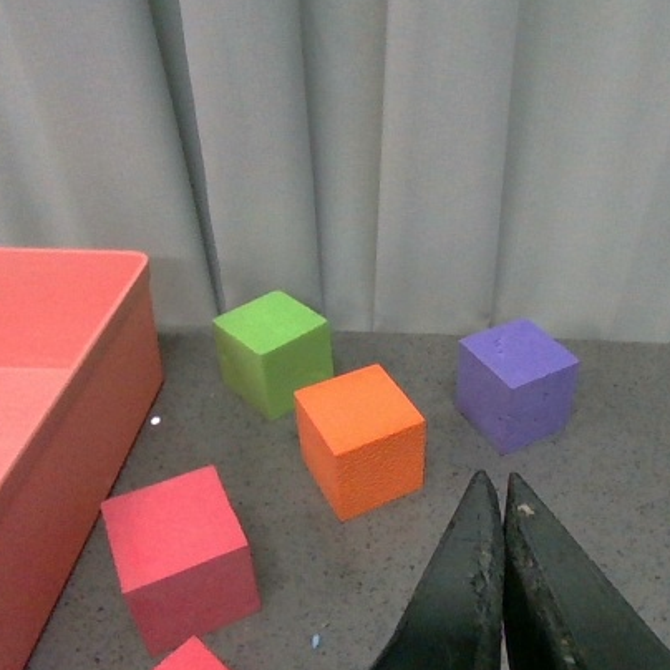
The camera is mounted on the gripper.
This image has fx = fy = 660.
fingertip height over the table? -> ~24.6 cm
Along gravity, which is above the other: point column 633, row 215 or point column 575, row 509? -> Point column 633, row 215
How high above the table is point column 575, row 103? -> ~20.6 cm
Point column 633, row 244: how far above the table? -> ~10.5 cm
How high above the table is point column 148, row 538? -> ~6.1 cm
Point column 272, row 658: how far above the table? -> ~0.0 cm
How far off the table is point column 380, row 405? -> ~6.3 cm
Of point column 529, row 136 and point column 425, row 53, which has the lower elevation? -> Point column 529, row 136
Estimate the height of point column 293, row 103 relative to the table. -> ~20.1 cm
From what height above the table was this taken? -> ~32.1 cm
